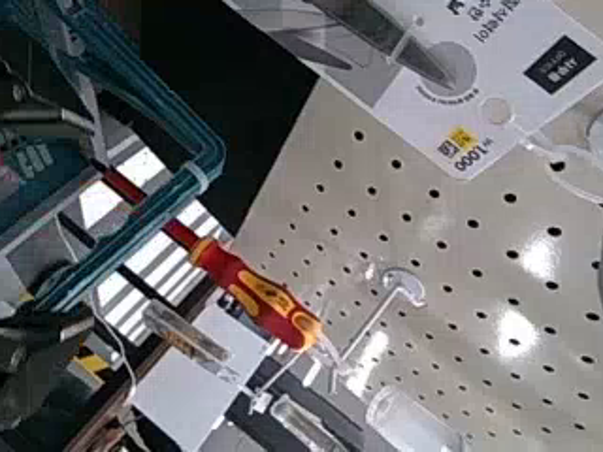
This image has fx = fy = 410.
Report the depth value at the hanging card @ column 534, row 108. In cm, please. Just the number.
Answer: 14.8
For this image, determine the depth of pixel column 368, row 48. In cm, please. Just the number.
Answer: 16.7
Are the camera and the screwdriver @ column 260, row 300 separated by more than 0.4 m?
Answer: no
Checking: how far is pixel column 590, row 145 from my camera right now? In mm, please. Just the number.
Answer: 190
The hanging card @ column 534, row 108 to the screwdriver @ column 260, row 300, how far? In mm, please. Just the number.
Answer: 179
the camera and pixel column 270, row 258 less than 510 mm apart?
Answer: yes
